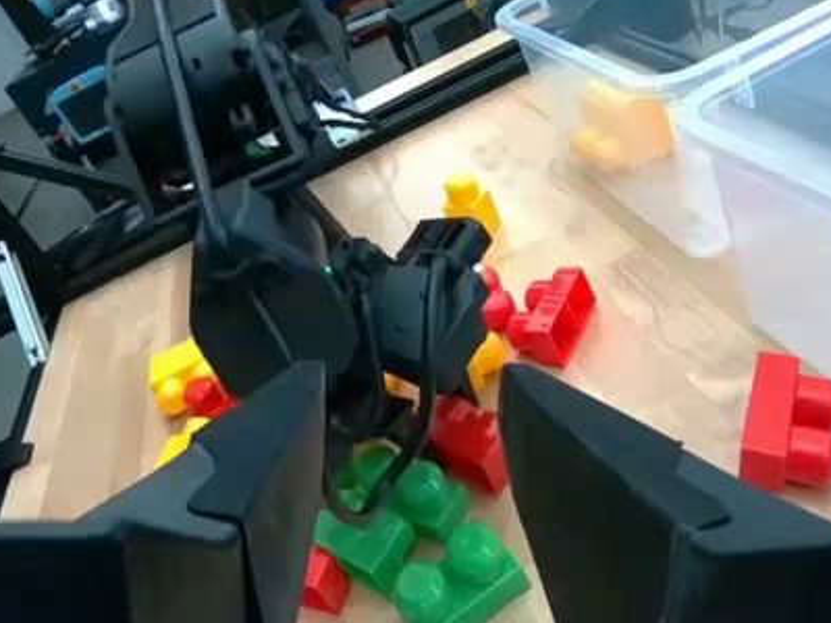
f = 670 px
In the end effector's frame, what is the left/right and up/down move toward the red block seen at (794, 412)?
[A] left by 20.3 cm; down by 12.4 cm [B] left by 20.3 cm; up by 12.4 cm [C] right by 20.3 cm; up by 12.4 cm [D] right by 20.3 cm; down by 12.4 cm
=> D
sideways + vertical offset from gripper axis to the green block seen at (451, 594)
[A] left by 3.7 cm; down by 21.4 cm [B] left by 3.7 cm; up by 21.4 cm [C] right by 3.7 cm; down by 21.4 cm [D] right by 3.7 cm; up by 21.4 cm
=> C
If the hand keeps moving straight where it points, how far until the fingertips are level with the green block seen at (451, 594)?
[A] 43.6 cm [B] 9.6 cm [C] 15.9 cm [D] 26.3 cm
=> C
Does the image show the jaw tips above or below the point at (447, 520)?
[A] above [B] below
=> A
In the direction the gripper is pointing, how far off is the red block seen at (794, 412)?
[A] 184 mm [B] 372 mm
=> A
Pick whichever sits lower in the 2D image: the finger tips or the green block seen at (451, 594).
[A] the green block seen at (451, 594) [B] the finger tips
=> A
